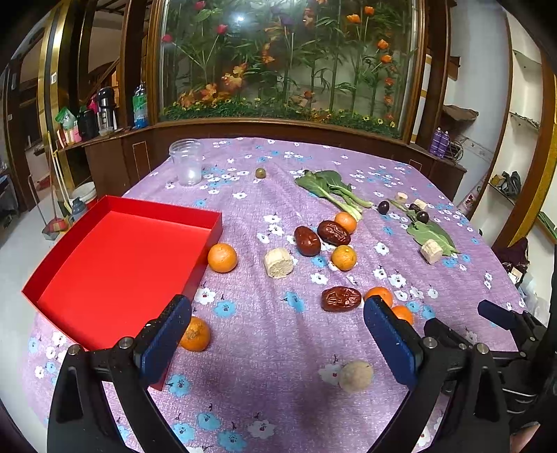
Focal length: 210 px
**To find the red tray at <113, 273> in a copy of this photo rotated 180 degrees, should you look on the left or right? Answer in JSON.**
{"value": "right"}

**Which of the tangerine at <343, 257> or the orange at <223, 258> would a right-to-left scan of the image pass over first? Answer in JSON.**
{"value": "the tangerine"}

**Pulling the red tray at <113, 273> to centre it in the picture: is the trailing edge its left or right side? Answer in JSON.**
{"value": "left"}

